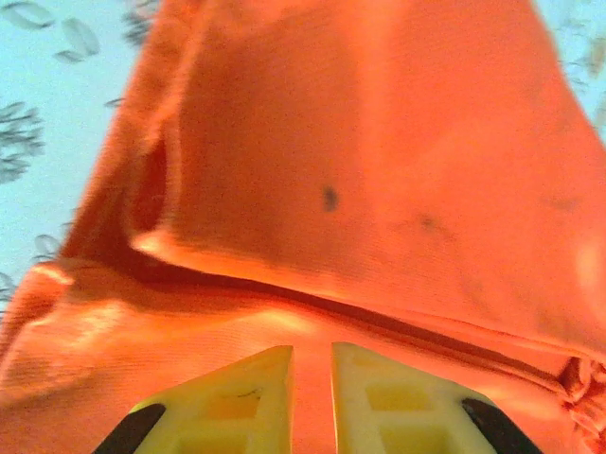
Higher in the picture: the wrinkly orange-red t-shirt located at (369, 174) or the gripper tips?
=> the wrinkly orange-red t-shirt located at (369, 174)
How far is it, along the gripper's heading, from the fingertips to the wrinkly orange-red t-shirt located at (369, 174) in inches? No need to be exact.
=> about 2 in
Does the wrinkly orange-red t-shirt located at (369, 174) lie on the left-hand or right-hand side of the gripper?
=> right
